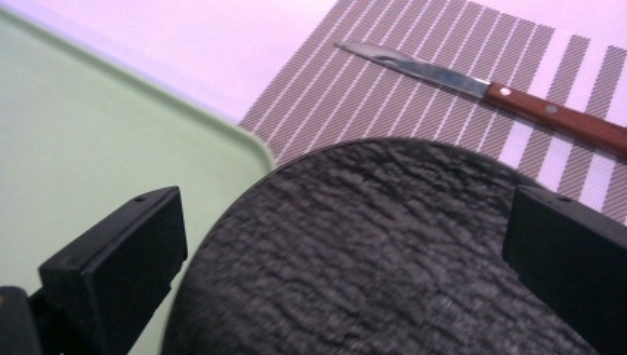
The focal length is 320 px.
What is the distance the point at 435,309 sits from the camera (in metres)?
0.148

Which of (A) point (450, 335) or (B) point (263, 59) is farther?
(B) point (263, 59)

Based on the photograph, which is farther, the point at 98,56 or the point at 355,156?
the point at 98,56

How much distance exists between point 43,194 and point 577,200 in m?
0.312

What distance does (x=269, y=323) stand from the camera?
5.77 inches

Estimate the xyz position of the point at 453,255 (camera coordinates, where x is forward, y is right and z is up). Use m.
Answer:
(0.156, 0.068, -0.038)

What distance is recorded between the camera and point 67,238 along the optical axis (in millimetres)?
185

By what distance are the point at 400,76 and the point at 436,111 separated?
3.6 centimetres

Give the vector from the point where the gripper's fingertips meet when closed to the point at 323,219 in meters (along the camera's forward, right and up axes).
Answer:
(0.051, -0.004, -0.015)

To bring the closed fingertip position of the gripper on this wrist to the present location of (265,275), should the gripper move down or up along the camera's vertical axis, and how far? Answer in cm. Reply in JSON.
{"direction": "down", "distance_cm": 4.1}

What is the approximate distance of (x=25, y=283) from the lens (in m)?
0.176

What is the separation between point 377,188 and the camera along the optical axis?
16.7 cm

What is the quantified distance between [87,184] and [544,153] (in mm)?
276

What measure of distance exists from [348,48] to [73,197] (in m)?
0.204

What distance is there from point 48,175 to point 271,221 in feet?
0.509

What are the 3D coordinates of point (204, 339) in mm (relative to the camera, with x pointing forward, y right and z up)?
(141, -48, -72)

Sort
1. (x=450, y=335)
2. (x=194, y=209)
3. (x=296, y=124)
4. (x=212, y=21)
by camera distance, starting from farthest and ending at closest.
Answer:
(x=212, y=21) → (x=296, y=124) → (x=194, y=209) → (x=450, y=335)

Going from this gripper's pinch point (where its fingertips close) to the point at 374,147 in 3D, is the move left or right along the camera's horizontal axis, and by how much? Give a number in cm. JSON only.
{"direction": "right", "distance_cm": 2.4}

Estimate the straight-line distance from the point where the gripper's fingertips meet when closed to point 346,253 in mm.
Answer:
56

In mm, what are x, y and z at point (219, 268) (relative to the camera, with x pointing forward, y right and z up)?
(152, -44, -43)

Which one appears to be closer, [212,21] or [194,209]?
[194,209]

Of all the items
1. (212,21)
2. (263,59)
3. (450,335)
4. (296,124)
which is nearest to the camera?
(450,335)

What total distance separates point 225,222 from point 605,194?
0.667ft

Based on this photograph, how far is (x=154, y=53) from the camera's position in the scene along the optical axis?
24.2cm

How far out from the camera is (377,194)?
0.167 m

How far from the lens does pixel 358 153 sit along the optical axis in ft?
0.559

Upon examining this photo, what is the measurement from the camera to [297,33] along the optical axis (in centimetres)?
24.0
